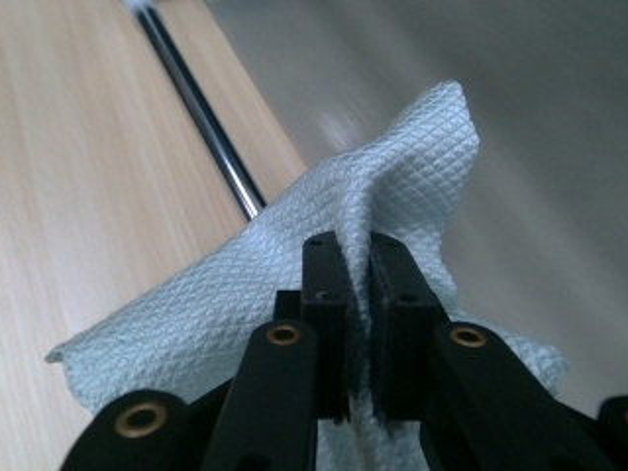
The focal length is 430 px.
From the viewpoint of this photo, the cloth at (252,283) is 3.8 inches away.
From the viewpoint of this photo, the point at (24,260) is 4.7 inches away.
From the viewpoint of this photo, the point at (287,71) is 6.7 inches away.
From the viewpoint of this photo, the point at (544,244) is 5.8 inches away.
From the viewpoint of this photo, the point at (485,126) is 6.7 inches away.
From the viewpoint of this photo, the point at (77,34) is 6.5 inches away.
